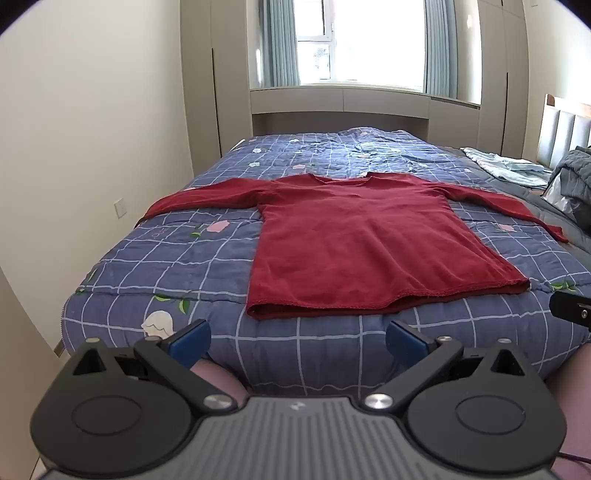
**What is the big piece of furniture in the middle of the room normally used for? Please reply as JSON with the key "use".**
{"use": "sleeping"}

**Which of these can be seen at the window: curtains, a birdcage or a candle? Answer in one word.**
Curtains

**What distance separates point (396,342) from the camera? Answer in a sentence.**
That's 0.12 m.

**What's the range from the camera to the beige built-in cabinet @ (340,102)? Tell me briefly.**
1.85 m from the camera.

**Relative to the camera, is point (380,72) nearer than point (472,99)? (yes/no)**
no

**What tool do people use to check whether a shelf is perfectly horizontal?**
A spirit level

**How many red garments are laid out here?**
Just one

